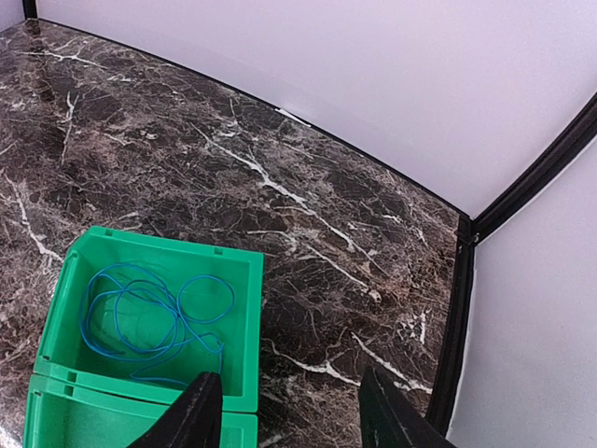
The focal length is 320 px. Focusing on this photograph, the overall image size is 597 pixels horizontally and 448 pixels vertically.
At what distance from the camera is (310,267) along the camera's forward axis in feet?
1.132

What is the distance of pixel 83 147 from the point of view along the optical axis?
0.351 meters

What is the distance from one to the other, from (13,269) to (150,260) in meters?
0.176

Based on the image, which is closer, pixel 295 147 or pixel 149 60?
pixel 295 147

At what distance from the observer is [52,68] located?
425mm

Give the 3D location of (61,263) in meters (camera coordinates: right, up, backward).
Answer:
(-0.232, -0.039, -0.267)

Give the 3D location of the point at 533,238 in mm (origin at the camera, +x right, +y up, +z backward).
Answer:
(342, -19, -360)

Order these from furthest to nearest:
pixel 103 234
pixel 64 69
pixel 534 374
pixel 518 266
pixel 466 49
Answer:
pixel 64 69 > pixel 518 266 > pixel 466 49 > pixel 534 374 > pixel 103 234

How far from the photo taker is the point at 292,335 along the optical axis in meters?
0.297

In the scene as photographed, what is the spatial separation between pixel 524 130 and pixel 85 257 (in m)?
0.557

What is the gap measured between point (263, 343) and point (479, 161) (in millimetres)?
411

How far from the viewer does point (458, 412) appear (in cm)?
31.6

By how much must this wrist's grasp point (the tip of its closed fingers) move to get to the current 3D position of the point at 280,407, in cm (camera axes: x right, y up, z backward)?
(-0.9, -11.1, -16.1)

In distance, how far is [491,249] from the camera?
45.4 centimetres

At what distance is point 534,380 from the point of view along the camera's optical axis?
239mm

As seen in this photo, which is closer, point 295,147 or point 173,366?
point 173,366

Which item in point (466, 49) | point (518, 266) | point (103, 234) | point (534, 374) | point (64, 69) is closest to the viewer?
point (103, 234)

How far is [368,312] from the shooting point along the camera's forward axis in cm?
33.2

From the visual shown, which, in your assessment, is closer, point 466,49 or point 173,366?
point 173,366

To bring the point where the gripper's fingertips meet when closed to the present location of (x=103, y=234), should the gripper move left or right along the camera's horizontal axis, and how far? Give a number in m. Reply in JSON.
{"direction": "left", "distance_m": 0.145}

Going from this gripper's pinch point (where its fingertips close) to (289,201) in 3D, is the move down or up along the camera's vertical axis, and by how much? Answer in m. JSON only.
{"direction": "up", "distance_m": 0.081}

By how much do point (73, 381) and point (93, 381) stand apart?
17mm

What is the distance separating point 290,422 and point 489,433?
22.4cm

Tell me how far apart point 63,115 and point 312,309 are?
43.6cm

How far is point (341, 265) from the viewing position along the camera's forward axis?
357 mm

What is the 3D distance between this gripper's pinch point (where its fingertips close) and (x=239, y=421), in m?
0.110

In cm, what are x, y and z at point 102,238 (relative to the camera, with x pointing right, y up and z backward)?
(-14.5, -1.1, -21.8)
